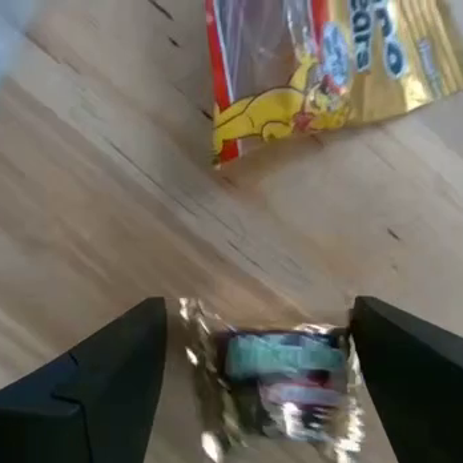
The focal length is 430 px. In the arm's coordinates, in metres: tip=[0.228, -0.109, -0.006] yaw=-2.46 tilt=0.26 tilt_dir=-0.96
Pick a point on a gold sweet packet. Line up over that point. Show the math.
Gold sweet packet: pixel (323, 67)
Spot straight below the gripper: (264, 308)
Error right in the picture ≈ 0.012 m
Error up in the picture ≈ 0.060 m
Picture right, in the arm's axes = (cos(yaw), sin(yaw)) = (cos(-2.46), sin(-2.46)) = (-0.777, -0.630)
Picture up, in the arm's axes = (-sin(yaw), cos(yaw)) = (0.630, -0.777)
Move = error right × picture right + error up × picture up = 0.012 × (-0.777, -0.630) + 0.060 × (0.630, -0.777) = (0.028, -0.054) m
Target = tip + move = (0.228, -0.109) + (0.028, -0.054) = (0.256, -0.163) m
Length of the move = √(0.028² + (-0.054)²) = 0.061 m
Lined up already (within 0.02 m)? 0.061 ≥ 0.02, so no
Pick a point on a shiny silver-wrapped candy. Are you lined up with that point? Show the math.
Shiny silver-wrapped candy: pixel (284, 379)
Spot straight below the gripper: (264, 308)
Error right in the picture ≈ 0.004 m
Error up in the picture ≈ -0.016 m
Picture right, in the arm's axes = (cos(yaw), sin(yaw)) = (cos(-2.46), sin(-2.46)) = (-0.777, -0.630)
Picture up, in the arm's axes = (-sin(yaw), cos(yaw)) = (0.630, -0.777)
Move = error right × picture right + error up × picture up = 0.004 × (-0.777, -0.630) + (-0.016) × (0.630, -0.777) = (-0.013, 0.010) m
Target = tip + move = (0.228, -0.109) + (-0.013, 0.010) = (0.215, -0.099) m
Length of the move = √((-0.013)² + 0.010²) = 0.016 m
Lined up (within 0.02 m)? 0.016 < 0.02, so yes
